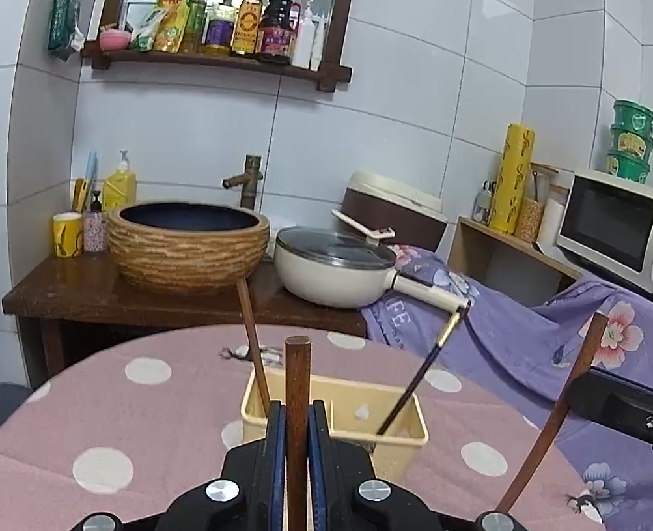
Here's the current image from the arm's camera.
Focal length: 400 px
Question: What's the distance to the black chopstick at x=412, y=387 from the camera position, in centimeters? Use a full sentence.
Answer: The black chopstick at x=412, y=387 lies at roughly 33.4 cm from the camera.

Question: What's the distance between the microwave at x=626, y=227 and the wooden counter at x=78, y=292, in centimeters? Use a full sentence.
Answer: The 3D distance between the microwave at x=626, y=227 and the wooden counter at x=78, y=292 comes to 131.2 cm.

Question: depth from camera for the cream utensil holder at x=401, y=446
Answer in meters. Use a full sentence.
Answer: From the lens, the cream utensil holder at x=401, y=446 is about 0.276 m away.

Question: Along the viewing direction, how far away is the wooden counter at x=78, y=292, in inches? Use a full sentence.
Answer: Looking through the camera, the wooden counter at x=78, y=292 is about 28.7 in away.

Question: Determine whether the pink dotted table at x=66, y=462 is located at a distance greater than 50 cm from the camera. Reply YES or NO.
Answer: NO

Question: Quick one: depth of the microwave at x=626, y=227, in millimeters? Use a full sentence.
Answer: The range from the camera to the microwave at x=626, y=227 is 820 mm.

